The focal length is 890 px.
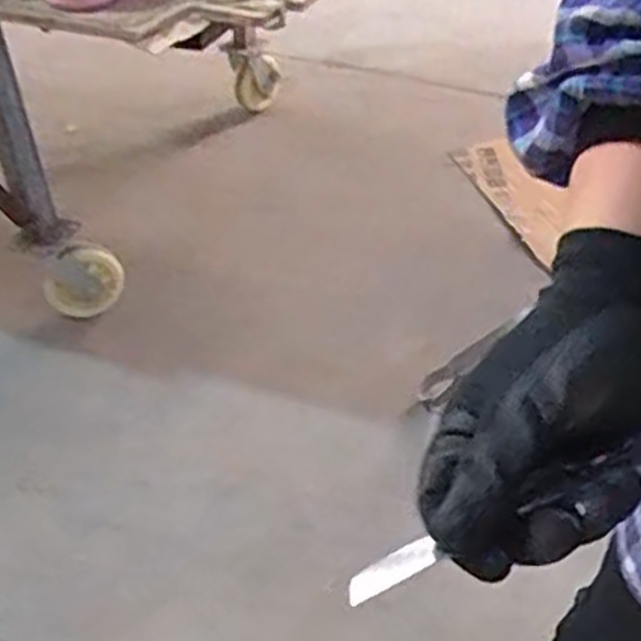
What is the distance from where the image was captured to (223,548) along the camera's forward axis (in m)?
1.28

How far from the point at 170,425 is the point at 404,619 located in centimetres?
52.1

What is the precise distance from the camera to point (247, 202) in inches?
85.18

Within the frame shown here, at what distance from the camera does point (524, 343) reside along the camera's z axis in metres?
0.35

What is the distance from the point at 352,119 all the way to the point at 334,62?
163 mm

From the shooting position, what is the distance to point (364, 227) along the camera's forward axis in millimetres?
2216

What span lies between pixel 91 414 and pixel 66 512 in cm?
20.4

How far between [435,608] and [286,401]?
1.636 ft

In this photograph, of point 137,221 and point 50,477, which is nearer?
point 50,477

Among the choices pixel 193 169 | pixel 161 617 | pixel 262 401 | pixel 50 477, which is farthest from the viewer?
pixel 193 169

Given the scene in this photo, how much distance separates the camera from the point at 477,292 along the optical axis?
5.515 feet

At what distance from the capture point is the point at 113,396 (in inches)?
60.12

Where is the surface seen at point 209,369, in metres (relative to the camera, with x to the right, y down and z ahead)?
(-0.201, 0.090, 1.639)

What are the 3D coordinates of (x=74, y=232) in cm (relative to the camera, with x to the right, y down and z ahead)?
(-42.7, -15.3, 158.7)

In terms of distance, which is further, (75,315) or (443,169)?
(443,169)

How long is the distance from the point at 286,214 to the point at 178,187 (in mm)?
264

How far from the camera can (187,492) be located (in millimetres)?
1360

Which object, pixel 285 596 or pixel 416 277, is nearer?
pixel 285 596

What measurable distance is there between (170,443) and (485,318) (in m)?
0.62

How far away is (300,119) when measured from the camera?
232.5cm

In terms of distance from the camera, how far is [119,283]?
5.417ft

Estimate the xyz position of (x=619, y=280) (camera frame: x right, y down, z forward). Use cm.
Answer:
(12.2, -1.6, 35.5)

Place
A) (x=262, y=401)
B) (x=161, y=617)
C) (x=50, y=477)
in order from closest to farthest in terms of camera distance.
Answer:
1. (x=161, y=617)
2. (x=50, y=477)
3. (x=262, y=401)
